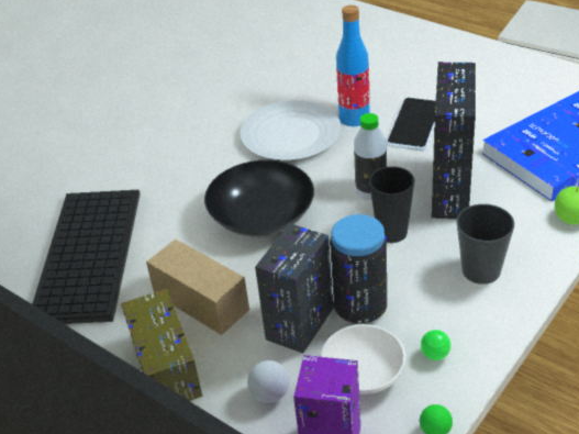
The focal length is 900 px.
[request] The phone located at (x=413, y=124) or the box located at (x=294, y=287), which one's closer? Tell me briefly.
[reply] Should be the box.
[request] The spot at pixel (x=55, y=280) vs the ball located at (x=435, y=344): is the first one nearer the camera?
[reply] No
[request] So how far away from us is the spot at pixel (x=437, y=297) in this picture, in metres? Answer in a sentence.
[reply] That's 1.35 m.
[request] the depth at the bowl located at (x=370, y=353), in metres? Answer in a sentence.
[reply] That's 1.27 m.
